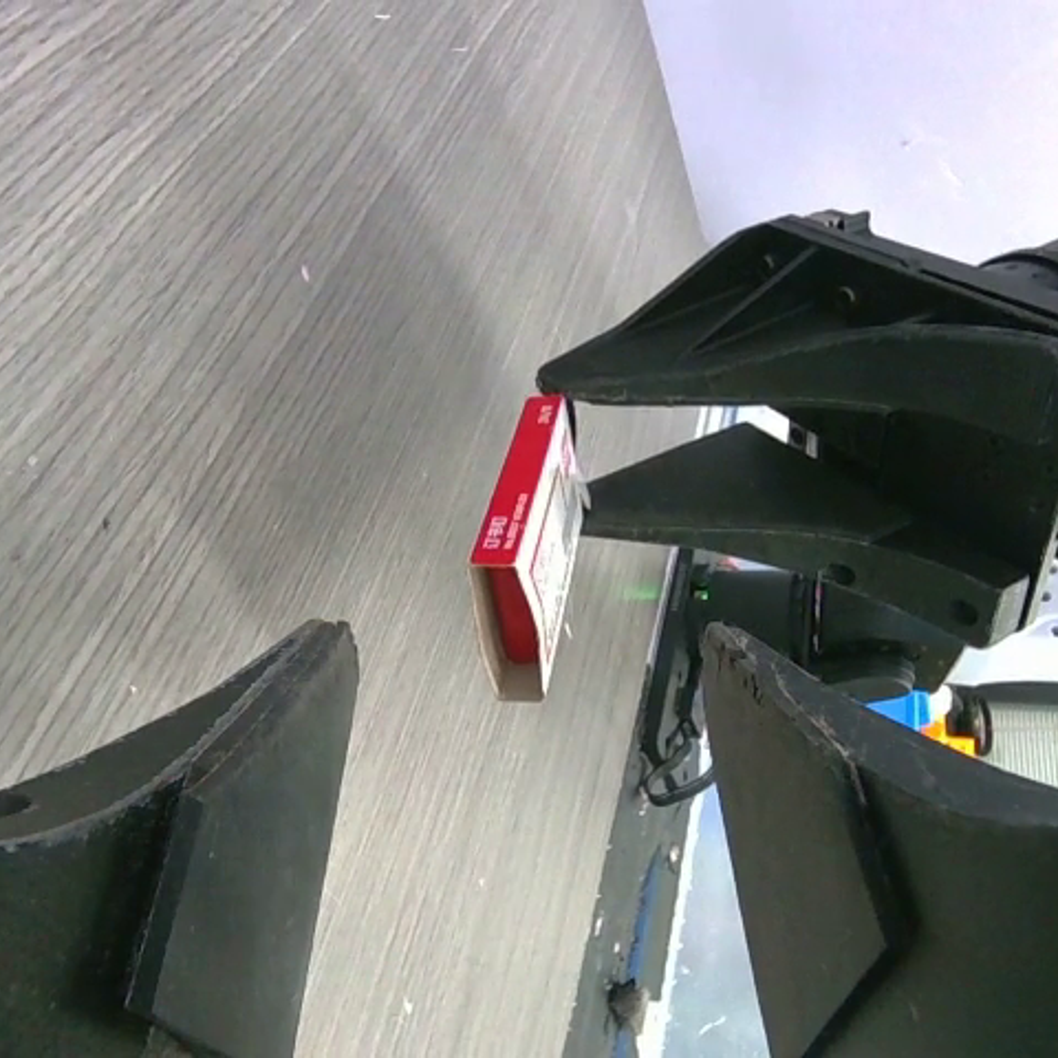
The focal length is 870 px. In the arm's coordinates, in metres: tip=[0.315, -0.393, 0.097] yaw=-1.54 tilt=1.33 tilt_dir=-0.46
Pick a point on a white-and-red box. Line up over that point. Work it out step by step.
White-and-red box: at (530, 534)
Going straight down, the gripper lands at: (185, 644)
Gap right in the picture ≈ 0.019 m
Gap up in the picture ≈ 0.021 m
Picture right, in the arm's axes = (cos(yaw), sin(yaw)) = (cos(-1.54), sin(-1.54)) = (0.031, -1.000)
Picture up, in the arm's axes = (-sin(yaw), cos(yaw)) = (1.000, 0.031)
Move = gap right × picture right + gap up × picture up = 0.019 × (0.031, -1.000) + 0.021 × (1.000, 0.031) = (0.022, -0.018) m
New position = tip + move = (0.315, -0.393) + (0.022, -0.018) = (0.337, -0.411) m
Length of the move = √(0.022² + (-0.018)²) = 0.028 m
Lined up before the move (within 0.02 m)? 0.028 ≥ 0.02, so no
